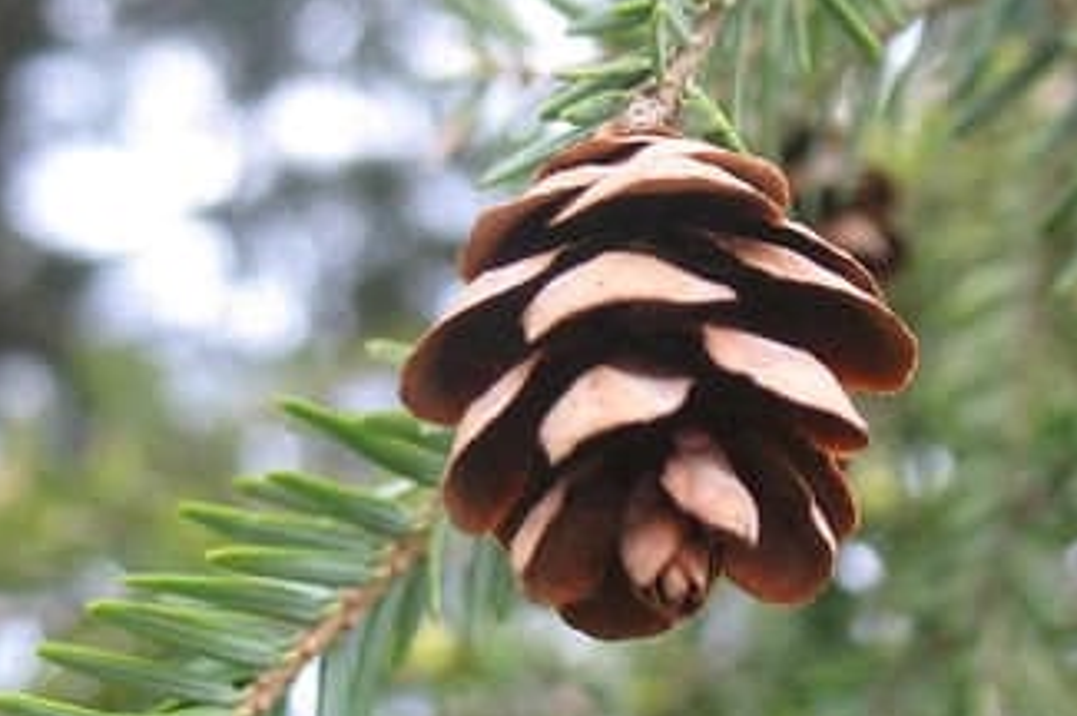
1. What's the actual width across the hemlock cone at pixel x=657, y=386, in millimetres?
I'd put it at 19 millimetres.
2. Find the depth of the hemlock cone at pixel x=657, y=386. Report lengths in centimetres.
Approximately 10.2 centimetres.
